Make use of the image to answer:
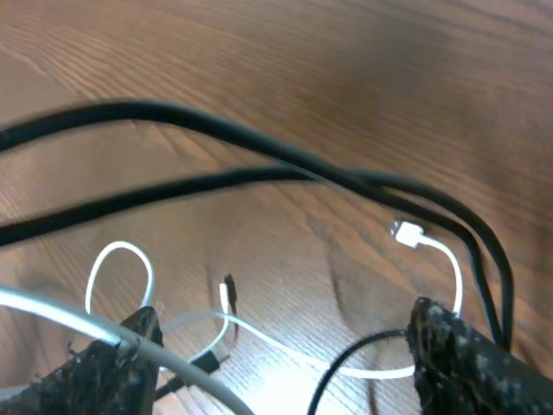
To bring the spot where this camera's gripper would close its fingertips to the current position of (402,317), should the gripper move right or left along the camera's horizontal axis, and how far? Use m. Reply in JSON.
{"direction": "right", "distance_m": 0.086}

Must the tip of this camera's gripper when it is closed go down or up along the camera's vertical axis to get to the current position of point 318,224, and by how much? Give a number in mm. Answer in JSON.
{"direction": "up", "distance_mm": 21}

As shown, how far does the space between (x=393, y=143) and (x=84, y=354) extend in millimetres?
265

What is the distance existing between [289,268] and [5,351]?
35.6cm

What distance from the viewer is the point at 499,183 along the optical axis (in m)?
0.250

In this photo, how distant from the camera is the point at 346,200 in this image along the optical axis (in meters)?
0.293

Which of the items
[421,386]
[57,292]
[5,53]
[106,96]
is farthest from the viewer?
[5,53]

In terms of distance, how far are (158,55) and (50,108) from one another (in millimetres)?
188

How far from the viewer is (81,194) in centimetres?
43.0

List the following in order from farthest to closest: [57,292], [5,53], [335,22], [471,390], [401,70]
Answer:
[5,53], [57,292], [335,22], [401,70], [471,390]

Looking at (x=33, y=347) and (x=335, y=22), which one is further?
(x=33, y=347)

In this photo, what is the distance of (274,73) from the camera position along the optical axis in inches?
14.06

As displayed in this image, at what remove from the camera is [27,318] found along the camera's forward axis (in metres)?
0.415

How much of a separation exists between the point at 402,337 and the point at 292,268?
0.310 ft

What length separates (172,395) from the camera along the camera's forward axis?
12.29 inches

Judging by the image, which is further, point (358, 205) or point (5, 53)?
point (5, 53)

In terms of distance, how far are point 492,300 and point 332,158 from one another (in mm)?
152

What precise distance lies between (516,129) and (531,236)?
0.245 feet

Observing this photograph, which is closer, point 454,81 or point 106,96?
point 454,81

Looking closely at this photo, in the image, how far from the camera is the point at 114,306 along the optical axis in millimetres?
364

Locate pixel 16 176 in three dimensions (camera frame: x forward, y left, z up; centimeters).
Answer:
(49.7, 34.9, 4.1)

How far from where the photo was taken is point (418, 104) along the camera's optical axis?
0.948 ft

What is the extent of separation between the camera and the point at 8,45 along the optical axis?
2.003 ft

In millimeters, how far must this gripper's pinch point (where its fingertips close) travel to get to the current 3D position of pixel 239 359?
220

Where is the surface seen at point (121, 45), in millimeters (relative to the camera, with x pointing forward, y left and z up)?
(474, 198, 208)

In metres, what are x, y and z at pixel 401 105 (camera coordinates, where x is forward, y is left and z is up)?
(0.295, -0.099, 0.081)

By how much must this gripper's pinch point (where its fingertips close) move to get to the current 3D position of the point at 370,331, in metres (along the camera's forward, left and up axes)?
(0.165, -0.066, -0.052)
